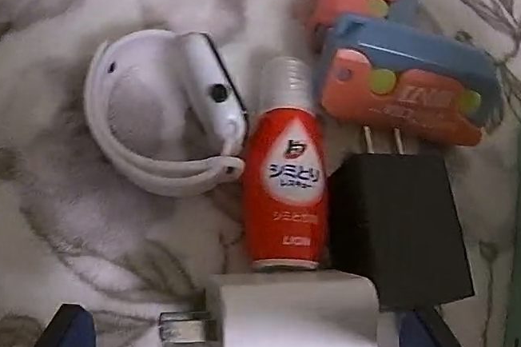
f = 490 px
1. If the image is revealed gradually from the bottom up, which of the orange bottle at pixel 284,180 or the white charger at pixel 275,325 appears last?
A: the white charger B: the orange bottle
B: the orange bottle
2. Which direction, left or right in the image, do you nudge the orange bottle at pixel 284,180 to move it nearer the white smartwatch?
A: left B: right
A: left
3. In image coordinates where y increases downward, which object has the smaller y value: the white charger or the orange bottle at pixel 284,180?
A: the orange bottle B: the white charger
A: the orange bottle
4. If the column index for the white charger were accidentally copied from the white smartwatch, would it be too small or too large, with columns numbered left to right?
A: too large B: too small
B: too small
